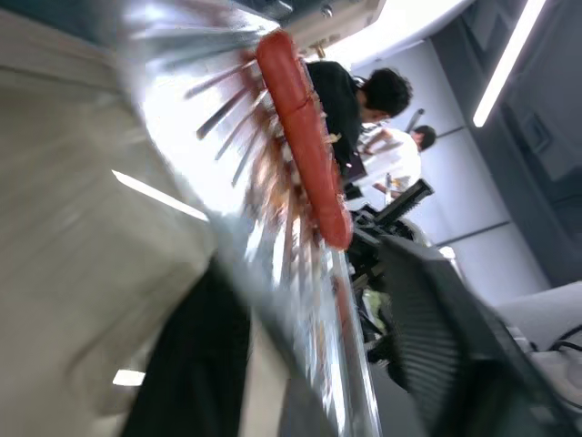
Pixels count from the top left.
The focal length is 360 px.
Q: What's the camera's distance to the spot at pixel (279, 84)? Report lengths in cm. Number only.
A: 15.5
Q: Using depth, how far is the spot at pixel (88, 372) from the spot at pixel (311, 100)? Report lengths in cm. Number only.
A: 14.6
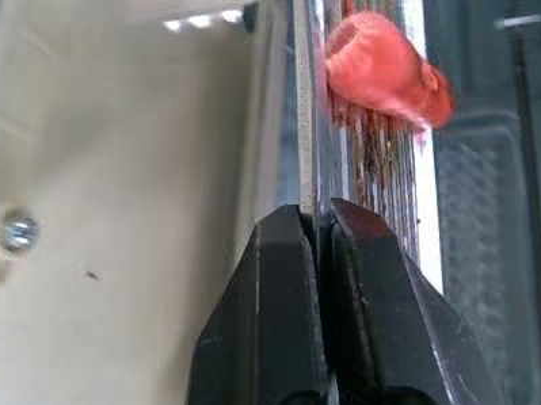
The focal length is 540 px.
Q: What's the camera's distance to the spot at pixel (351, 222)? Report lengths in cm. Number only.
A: 8.0
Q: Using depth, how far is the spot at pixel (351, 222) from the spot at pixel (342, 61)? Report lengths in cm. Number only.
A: 4.5
